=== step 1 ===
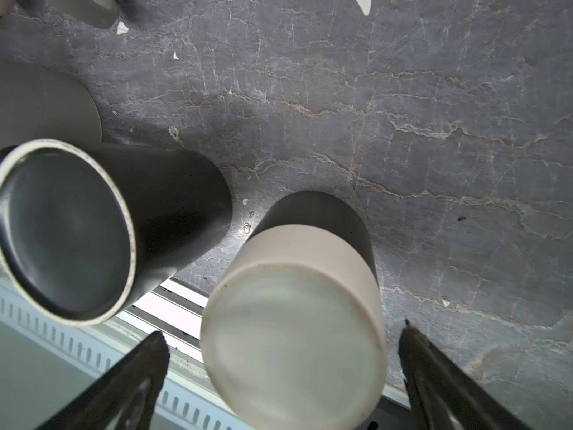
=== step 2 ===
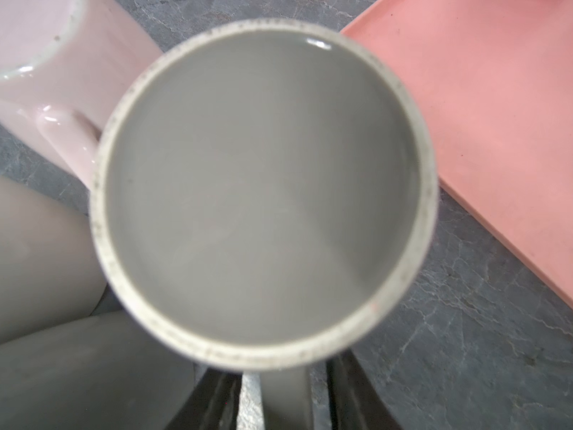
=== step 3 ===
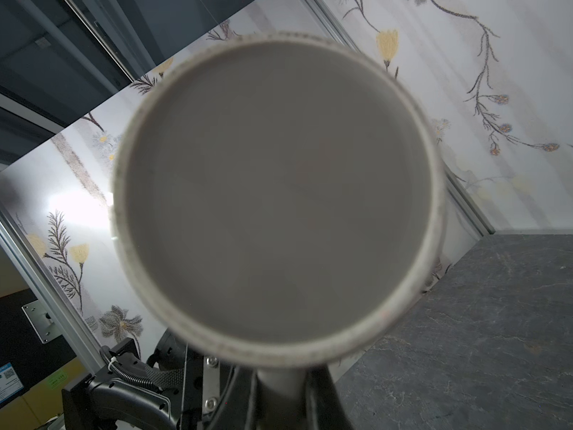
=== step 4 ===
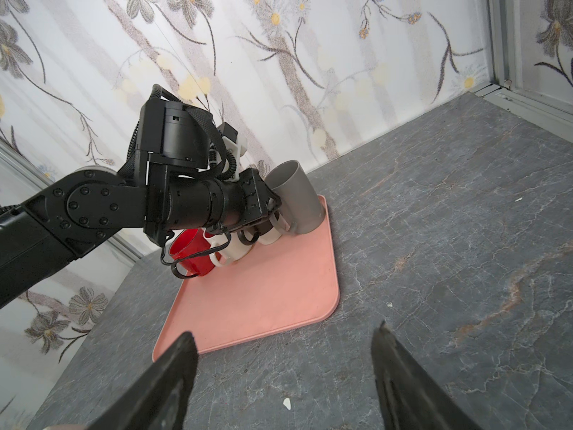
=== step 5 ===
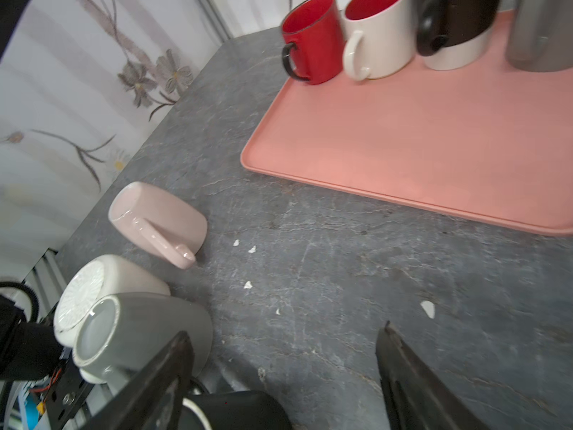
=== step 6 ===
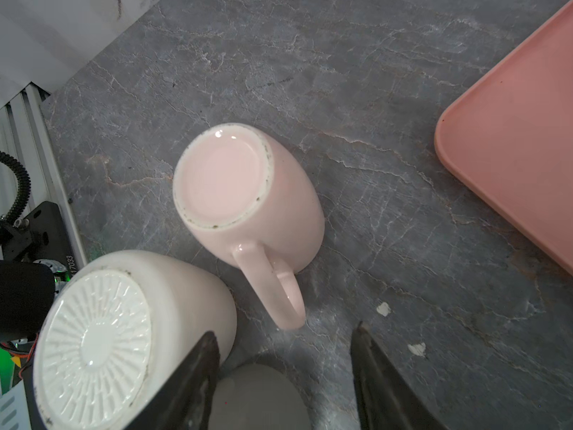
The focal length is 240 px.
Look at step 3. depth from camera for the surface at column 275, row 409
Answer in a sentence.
The z-distance from the camera to the surface at column 275, row 409 is 62 mm.
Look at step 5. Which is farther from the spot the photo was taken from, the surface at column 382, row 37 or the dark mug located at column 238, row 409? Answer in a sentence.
Of the surface at column 382, row 37 and the dark mug located at column 238, row 409, the more remote from the camera is the surface at column 382, row 37.
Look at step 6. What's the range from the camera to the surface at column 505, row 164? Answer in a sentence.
The surface at column 505, row 164 sits 178 mm from the camera.
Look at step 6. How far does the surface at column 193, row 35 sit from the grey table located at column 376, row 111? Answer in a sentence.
The surface at column 193, row 35 lies at a distance from the grey table located at column 376, row 111 of about 250 mm.
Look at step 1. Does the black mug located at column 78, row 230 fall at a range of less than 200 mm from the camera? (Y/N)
Y
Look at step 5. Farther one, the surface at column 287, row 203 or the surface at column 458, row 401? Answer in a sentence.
Ranking the surface at column 287, row 203 and the surface at column 458, row 401 by depth, the farther comes out as the surface at column 287, row 203.
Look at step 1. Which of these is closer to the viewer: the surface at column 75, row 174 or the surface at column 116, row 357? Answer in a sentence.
In the comparison between the surface at column 75, row 174 and the surface at column 116, row 357, the closer to the camera is the surface at column 75, row 174.
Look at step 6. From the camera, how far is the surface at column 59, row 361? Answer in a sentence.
The estimated depth of the surface at column 59, row 361 from the camera is 127 mm.
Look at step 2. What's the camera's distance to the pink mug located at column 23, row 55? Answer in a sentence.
The depth of the pink mug located at column 23, row 55 is 74 mm.
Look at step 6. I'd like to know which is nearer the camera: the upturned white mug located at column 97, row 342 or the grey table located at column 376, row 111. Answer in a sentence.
Weighing the upturned white mug located at column 97, row 342 against the grey table located at column 376, row 111 for camera distance, the nearer is the upturned white mug.
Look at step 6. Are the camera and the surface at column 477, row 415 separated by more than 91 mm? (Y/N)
Y
